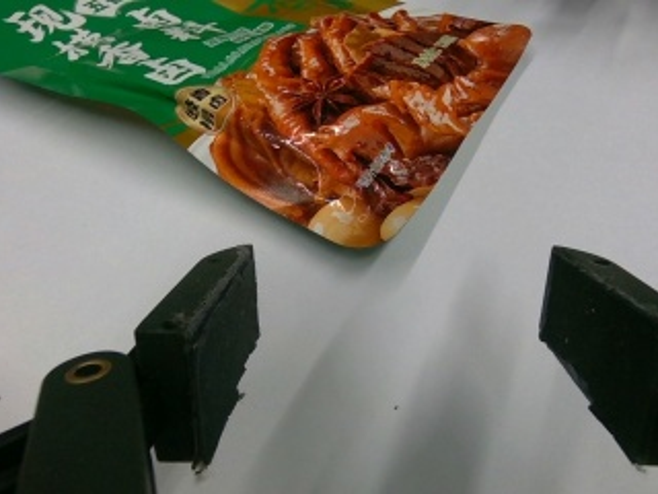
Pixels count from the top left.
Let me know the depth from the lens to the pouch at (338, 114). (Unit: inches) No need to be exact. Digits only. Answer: 7
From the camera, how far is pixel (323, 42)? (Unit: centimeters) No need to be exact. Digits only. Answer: 20
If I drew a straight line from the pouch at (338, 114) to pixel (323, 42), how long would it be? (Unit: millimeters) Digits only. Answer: 53
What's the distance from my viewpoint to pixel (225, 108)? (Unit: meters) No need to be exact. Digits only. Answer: 0.18
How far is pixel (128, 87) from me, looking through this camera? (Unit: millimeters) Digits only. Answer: 185
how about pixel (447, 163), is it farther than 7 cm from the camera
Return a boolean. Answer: true
